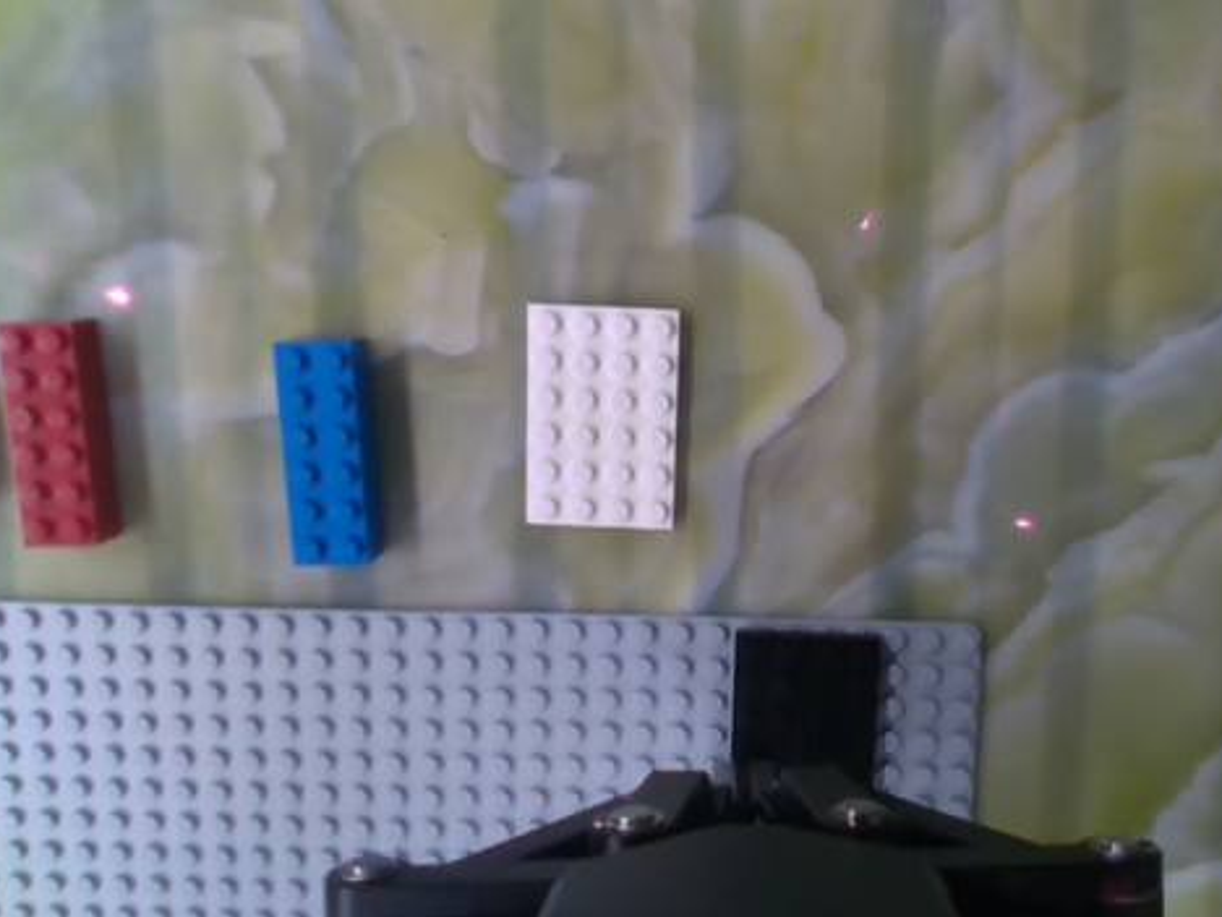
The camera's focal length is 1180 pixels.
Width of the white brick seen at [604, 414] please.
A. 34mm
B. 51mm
A. 34mm
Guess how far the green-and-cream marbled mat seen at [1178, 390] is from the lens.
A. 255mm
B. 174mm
A. 255mm
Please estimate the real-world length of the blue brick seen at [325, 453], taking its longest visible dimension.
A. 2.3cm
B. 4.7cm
B. 4.7cm
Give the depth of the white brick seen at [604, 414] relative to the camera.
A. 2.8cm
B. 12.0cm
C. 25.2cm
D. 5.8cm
C. 25.2cm
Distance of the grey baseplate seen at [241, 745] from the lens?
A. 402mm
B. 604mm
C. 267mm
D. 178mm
C. 267mm
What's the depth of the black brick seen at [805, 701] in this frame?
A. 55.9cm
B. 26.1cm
B. 26.1cm
